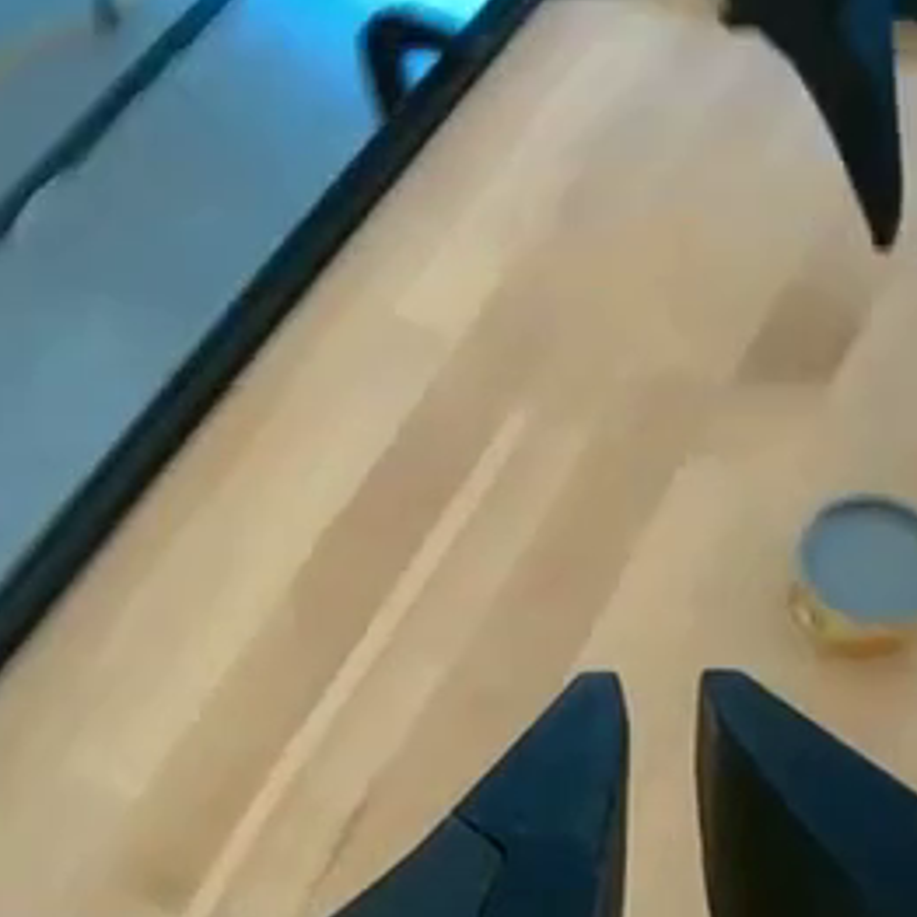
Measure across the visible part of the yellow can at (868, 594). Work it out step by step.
Actual span: about 7.3 cm
Endpoints: (857, 657), (885, 499)
Apparent span = sqrt((885 - 857)^2 + (657 - 499)^2) = 160 px
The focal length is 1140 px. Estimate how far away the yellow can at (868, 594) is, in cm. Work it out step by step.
Depth = focal length * actual span / apparent span = 1140 * 7.3 / 160 = 52.0 cm
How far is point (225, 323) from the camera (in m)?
0.623
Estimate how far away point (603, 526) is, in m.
0.546
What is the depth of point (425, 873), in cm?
6.6
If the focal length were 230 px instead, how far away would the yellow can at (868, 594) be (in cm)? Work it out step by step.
Depth = focal length * actual span / apparent span = 230 * 7.3 / 160 = 10.5 cm
